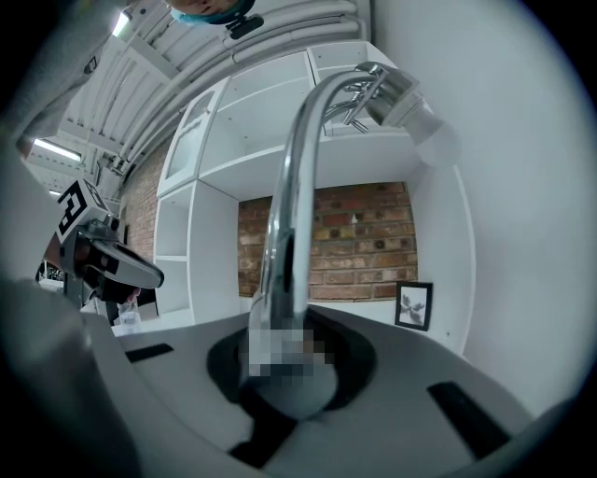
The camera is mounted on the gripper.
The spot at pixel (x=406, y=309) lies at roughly 35.6 cm from the camera.
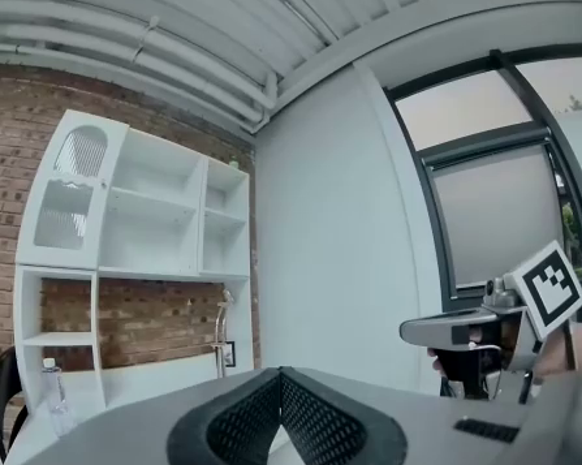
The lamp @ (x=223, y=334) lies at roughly 103.5 cm from the camera.
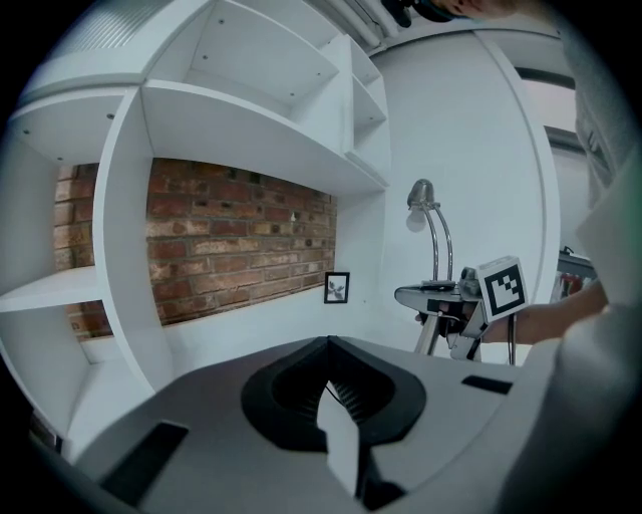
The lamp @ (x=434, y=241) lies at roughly 21.2 cm from the camera.
